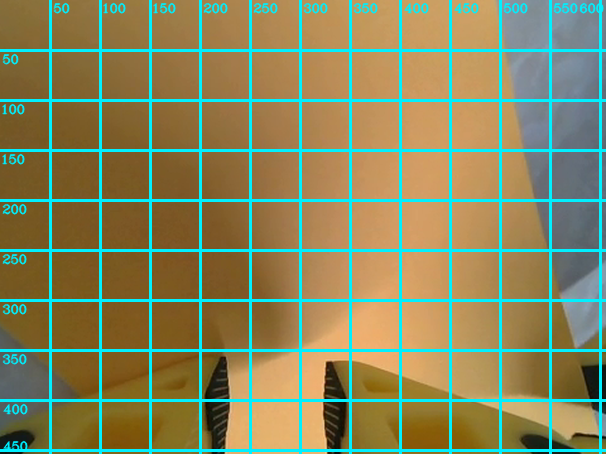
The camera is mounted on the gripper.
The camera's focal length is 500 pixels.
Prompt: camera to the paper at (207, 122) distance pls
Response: 2.9 inches

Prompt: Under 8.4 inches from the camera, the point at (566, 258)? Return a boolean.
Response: True

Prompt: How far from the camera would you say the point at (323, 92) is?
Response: 3.3 inches

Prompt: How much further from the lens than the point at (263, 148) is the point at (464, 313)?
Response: 2.2 inches

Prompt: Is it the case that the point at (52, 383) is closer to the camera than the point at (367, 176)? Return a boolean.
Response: True

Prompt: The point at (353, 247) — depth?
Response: 4.1 inches

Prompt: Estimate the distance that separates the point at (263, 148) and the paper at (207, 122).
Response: 0.4 inches

